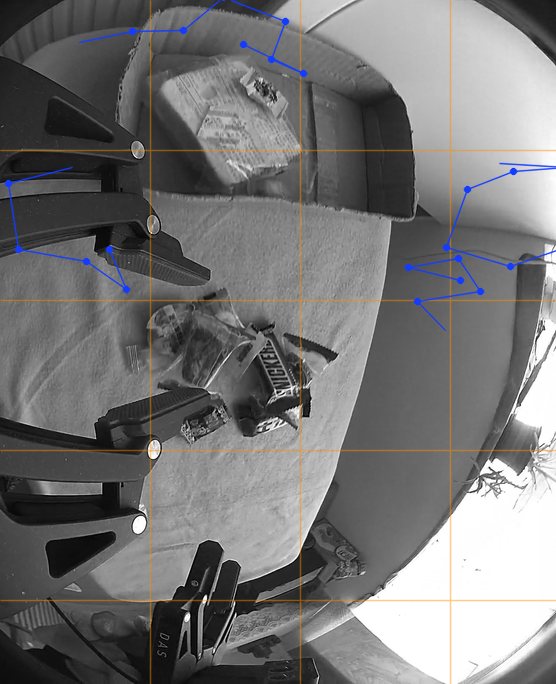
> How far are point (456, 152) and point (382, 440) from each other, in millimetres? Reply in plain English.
A string stretched from point (456, 152) to point (382, 440) would measure 787 mm.
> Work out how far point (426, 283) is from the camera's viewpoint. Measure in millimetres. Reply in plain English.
The distance from the camera to point (426, 283) is 617 mm.
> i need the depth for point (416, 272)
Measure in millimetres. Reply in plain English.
In this image, the depth of point (416, 272) is roughly 642 mm.
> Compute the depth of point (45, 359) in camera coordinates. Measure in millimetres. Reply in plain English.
Seen from the camera, point (45, 359) lies at a depth of 146 mm.
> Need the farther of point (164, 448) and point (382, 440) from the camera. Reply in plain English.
Seen from the camera, of point (164, 448) and point (382, 440) the further one is point (382, 440).
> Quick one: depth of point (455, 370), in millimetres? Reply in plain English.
Judging by eye, point (455, 370) is 550 mm from the camera.
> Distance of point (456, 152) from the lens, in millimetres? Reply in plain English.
Along the camera's viewing axis, point (456, 152) is 245 mm out.
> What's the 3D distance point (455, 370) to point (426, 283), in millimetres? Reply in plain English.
Point (426, 283) lies at a distance from point (455, 370) of about 246 mm.
